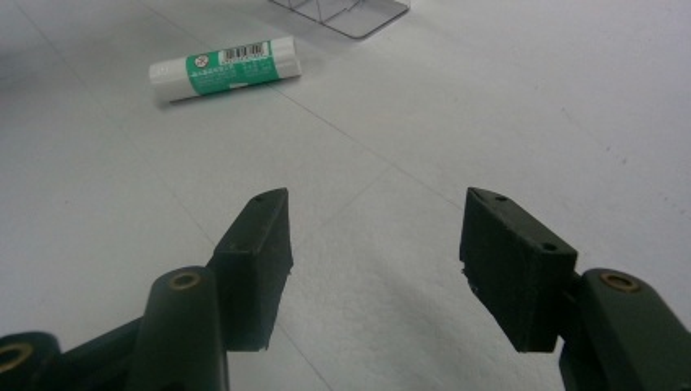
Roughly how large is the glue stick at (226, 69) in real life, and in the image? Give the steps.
Actual size ≈ 9.4 cm
Endpoints: (152, 84), (295, 56)
Size in pixels = √((295 − 152)² + (84 − 56)²) = 146 px
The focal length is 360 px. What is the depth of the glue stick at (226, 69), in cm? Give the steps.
Depth = focal length × actual size / size in pixels = 360 × 9.4 / 146 = 23.2 cm
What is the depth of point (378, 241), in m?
0.16
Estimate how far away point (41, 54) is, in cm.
32.0
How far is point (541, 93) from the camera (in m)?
0.20
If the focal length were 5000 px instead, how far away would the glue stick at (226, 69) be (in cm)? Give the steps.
Depth = focal length × actual size / size in pixels = 5000 × 9.4 / 146 = 321.9 cm
